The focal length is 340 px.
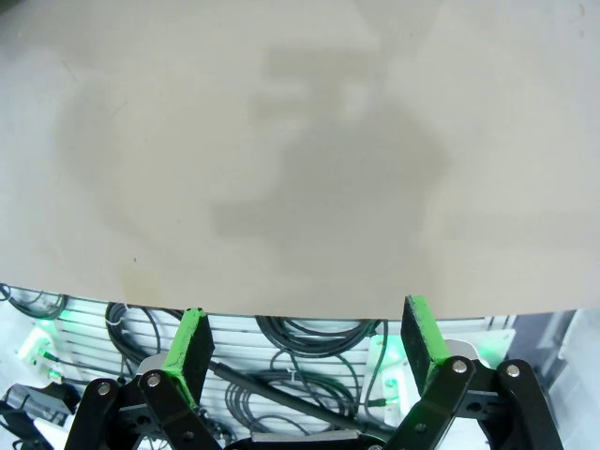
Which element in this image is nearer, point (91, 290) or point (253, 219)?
point (253, 219)

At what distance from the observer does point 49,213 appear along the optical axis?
0.871 feet

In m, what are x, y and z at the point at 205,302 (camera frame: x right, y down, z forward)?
(-0.085, 0.061, 0.292)

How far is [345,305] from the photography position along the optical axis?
0.282 meters

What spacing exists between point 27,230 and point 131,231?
145 millimetres

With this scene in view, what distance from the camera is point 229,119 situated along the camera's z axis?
0.222 meters

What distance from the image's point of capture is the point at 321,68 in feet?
0.669

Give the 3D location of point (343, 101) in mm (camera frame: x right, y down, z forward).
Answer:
(28, -87, 212)

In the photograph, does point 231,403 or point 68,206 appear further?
point 231,403

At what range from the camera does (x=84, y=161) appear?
0.791 feet

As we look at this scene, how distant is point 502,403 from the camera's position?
3.14 inches

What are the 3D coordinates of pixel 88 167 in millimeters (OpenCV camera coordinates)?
(-178, -56, 243)

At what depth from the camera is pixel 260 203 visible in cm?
24.8

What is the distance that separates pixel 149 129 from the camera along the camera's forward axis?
228mm

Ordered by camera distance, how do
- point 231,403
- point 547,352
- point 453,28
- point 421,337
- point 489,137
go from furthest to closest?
1. point 547,352
2. point 231,403
3. point 489,137
4. point 453,28
5. point 421,337

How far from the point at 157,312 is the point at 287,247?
330 mm

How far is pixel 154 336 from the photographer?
1.676ft

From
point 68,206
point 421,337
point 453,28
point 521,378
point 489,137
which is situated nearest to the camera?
point 521,378

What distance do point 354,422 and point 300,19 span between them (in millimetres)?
594

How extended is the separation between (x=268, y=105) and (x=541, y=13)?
0.721 feet

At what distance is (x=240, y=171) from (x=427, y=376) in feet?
0.614

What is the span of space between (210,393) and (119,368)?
18.7 cm

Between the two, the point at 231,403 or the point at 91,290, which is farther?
the point at 231,403
